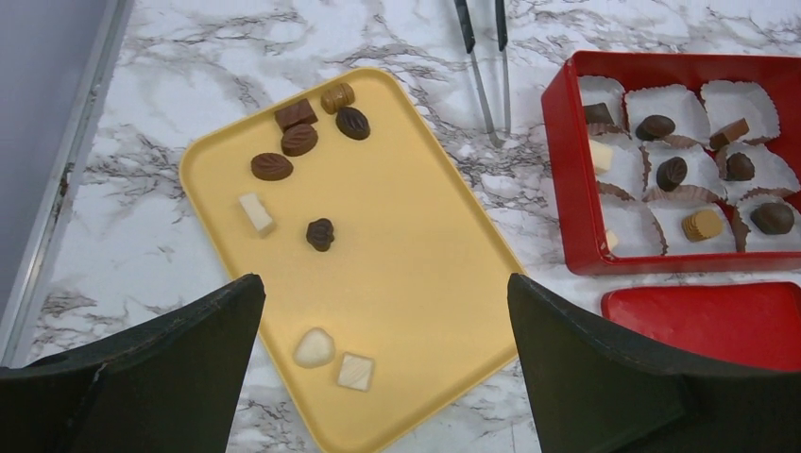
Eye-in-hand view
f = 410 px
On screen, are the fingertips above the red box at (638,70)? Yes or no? No.
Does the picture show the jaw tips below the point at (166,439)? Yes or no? No.
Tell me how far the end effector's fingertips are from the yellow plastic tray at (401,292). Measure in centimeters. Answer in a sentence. Measured from the fingertips, the yellow plastic tray at (401,292) is 21.1cm away.
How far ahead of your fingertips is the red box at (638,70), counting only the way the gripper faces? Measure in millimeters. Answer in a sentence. Depth-wise, along the approach, the red box at (638,70) lies in front of the fingers by 297mm.
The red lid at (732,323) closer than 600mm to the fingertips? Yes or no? Yes
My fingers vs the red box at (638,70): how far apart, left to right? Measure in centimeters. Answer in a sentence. The left/right gap between the gripper fingers and the red box at (638,70) measures 24.2cm right.
